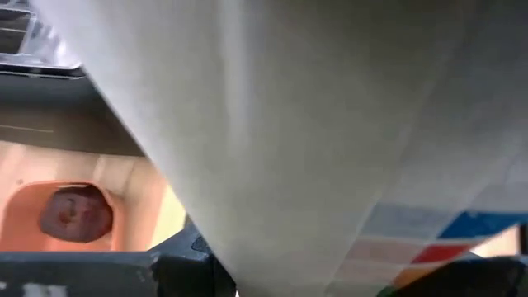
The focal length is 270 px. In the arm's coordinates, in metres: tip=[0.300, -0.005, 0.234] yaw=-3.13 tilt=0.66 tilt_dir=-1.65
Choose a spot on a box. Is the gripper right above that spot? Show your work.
Box: at (313, 124)
Where the gripper would land: (291, 197)
Error right in the picture ≈ -0.006 m (measured parallel to the ground, though from here the point appears right of the landing spot)
Error up in the picture ≈ 0.005 m
Picture right, in the arm's axes = (cos(yaw), sin(yaw)) = (cos(-3.13), sin(-3.13)) = (-1.000, -0.012)
Picture up, in the arm's axes = (-sin(yaw), cos(yaw)) = (0.012, -1.000)
Move = error right × picture right + error up × picture up = -0.006 × (-1.000, -0.012) + 0.005 × (0.012, -1.000) = (0.006, -0.005) m
New position = tip + move = (0.300, -0.005) + (0.006, -0.005) = (0.306, -0.010) m
Length of the move = √(0.006² + (-0.005)²) = 0.008 m
Lined up (within 0.02 m)? 0.008 < 0.02, so yes
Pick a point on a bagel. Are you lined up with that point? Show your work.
Bagel: at (75, 209)
Where the gripper would land: (291, 197)
Error right in the picture ≈ -0.192 m
Error up in the picture ≈ 0.010 m (measured parallel to the ground, though from here the point appears below the landing spot)
Picture right, in the arm's axes = (cos(yaw), sin(yaw)) = (cos(-3.13), sin(-3.13)) = (-1.000, -0.012)
Picture up, in the arm's axes = (-sin(yaw), cos(yaw)) = (0.012, -1.000)
Move = error right × picture right + error up × picture up = -0.192 × (-1.000, -0.012) + 0.010 × (0.012, -1.000) = (0.192, -0.008) m
New position = tip + move = (0.300, -0.005) + (0.192, -0.008) = (0.492, -0.013) m
Length of the move = √(0.192² + (-0.008)²) = 0.192 m
Lined up (within 0.02 m)? 0.192 ≥ 0.02, so no
